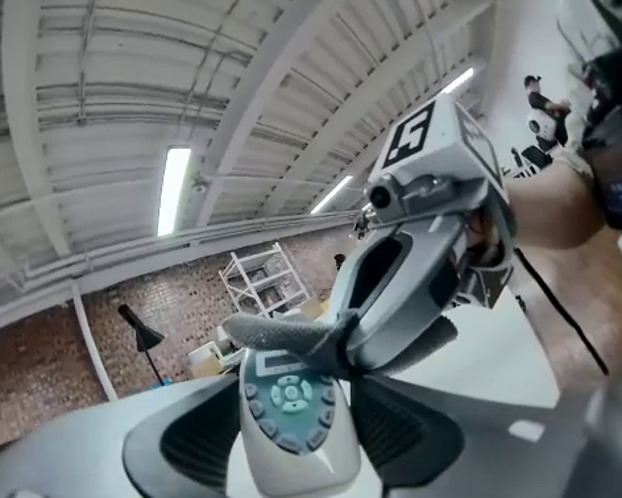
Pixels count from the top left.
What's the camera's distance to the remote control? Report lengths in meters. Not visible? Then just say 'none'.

Seen from the camera, the remote control lies at a depth of 0.06 meters.

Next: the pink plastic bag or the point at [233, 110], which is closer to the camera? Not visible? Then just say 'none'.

none

